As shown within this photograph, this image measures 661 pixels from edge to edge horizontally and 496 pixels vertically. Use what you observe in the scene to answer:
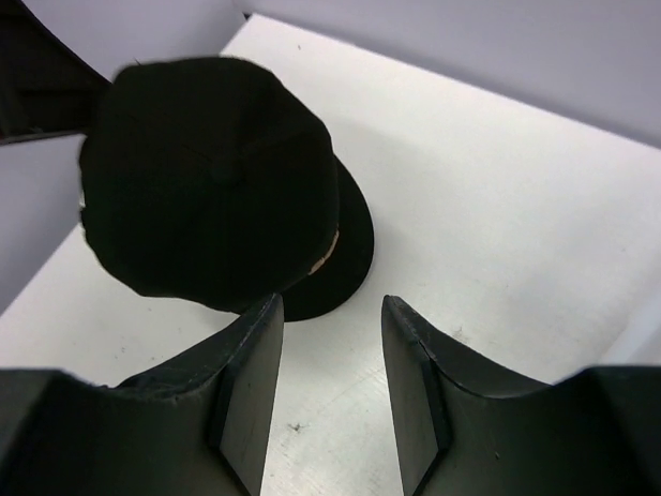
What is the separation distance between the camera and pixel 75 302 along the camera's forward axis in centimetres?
50.8

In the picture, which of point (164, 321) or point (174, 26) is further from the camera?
point (174, 26)

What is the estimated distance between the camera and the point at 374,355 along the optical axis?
1.304 ft

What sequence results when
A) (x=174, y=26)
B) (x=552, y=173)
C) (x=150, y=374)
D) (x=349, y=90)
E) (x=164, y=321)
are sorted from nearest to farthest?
(x=150, y=374) → (x=552, y=173) → (x=164, y=321) → (x=349, y=90) → (x=174, y=26)

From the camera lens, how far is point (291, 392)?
404 mm

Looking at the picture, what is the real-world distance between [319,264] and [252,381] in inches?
8.23

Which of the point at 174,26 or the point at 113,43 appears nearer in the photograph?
the point at 113,43

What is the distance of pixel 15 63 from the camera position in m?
0.22

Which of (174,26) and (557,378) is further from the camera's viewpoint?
(174,26)

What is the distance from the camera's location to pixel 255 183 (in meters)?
0.23

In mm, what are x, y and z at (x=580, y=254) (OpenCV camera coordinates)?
(229, 6, 383)

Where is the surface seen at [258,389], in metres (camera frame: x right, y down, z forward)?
(-0.018, 0.036, 0.108)

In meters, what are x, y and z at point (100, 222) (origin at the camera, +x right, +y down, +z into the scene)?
(-0.138, -0.015, 0.252)

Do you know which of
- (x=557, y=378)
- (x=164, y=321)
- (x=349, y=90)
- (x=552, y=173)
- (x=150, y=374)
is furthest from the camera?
(x=349, y=90)

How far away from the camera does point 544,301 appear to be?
37.7 cm

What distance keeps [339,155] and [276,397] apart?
0.892 feet

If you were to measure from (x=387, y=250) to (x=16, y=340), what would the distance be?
46.1 centimetres

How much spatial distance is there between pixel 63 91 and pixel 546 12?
379 mm

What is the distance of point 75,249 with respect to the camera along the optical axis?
540mm

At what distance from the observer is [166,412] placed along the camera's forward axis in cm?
5.3

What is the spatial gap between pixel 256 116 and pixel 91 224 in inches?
4.89

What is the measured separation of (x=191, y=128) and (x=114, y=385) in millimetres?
350

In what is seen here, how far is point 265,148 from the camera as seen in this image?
23.6 centimetres
